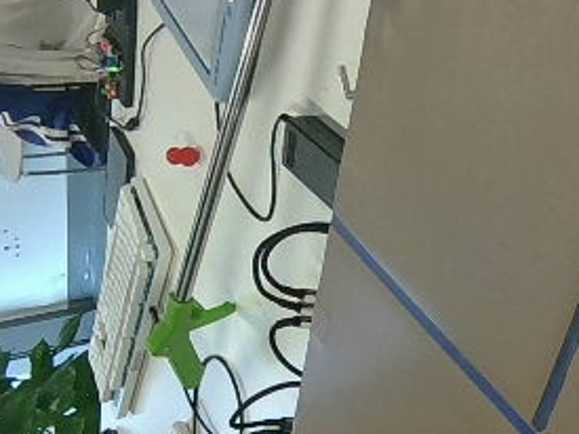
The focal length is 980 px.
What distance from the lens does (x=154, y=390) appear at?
4.589 ft

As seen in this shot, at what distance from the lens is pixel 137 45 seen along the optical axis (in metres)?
1.234

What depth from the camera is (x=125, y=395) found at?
1492mm

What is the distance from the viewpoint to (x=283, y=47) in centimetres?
89.9

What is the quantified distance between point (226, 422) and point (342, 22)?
1.833 feet

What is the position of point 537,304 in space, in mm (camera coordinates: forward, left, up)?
(533, -137, -48)

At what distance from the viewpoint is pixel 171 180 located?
120.0 cm

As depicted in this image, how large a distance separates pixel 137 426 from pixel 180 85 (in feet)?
1.988

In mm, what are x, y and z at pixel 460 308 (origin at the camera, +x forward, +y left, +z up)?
(598, -105, -56)

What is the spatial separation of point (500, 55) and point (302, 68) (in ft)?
1.176

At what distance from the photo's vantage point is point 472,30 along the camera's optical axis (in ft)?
1.804

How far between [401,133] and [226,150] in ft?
0.968

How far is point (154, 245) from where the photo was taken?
124.0 cm

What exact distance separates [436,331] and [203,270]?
577 millimetres

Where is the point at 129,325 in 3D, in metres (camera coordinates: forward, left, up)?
(1.359, 0.221, -0.151)

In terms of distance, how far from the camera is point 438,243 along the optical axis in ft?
1.994

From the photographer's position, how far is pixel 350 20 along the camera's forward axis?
31.40 inches
